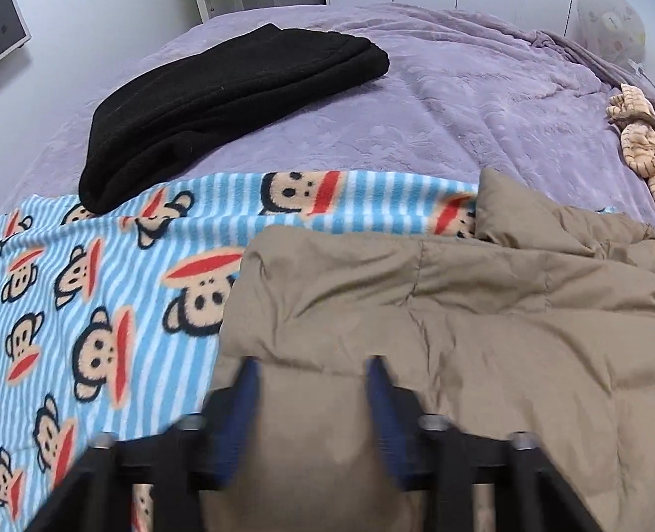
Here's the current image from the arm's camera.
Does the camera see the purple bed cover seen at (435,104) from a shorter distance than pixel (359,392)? No
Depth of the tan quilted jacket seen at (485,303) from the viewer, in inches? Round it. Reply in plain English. In this image, the depth of the tan quilted jacket seen at (485,303) is roughly 7 in.
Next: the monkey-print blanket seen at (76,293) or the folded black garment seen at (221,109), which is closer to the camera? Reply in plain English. Between the folded black garment seen at (221,109) and the monkey-print blanket seen at (76,293), the nearer to the camera turns out to be the monkey-print blanket.
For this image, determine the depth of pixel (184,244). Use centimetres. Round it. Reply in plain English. In camera coordinates, pixel (184,244) has a depth of 25 cm.
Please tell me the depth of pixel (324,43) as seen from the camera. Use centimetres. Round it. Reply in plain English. The distance between the lens and pixel (324,43) is 38 cm.
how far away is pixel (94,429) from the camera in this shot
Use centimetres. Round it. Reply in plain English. From the lens, pixel (94,429) is about 15 cm away.
